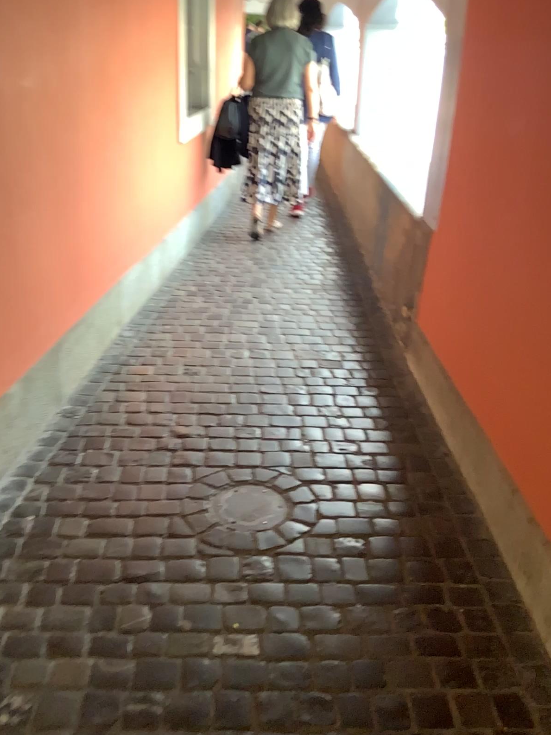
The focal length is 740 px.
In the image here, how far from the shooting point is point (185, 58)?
4.72 meters

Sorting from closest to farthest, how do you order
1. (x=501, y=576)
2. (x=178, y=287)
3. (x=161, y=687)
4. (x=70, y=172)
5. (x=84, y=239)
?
(x=161, y=687) → (x=501, y=576) → (x=70, y=172) → (x=84, y=239) → (x=178, y=287)

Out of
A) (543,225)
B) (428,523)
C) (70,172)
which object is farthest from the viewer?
(70,172)

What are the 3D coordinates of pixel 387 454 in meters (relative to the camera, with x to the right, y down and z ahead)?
(0.41, 0.32, 2.73)

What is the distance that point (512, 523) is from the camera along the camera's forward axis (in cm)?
210

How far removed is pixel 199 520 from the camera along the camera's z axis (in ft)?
7.63

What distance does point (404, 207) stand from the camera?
11.4 ft

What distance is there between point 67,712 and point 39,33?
212cm

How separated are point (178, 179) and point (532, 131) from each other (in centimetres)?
314

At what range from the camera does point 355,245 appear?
492 cm

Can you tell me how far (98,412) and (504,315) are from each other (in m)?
1.59

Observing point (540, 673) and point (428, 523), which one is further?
point (428, 523)

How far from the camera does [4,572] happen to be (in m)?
2.08

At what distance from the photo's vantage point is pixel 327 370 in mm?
3339

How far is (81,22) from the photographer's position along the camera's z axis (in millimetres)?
2865

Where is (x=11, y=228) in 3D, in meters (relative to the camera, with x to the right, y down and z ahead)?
(-0.89, -0.47, 2.43)

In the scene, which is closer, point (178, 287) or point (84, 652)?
point (84, 652)

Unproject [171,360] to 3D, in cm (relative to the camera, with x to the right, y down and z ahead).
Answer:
(-48, -3, 338)

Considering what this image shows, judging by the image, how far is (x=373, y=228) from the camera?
442cm

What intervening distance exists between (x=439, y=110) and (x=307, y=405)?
4.35 feet

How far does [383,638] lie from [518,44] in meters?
1.70

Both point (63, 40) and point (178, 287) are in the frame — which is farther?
point (178, 287)

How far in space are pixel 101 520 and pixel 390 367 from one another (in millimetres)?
1604
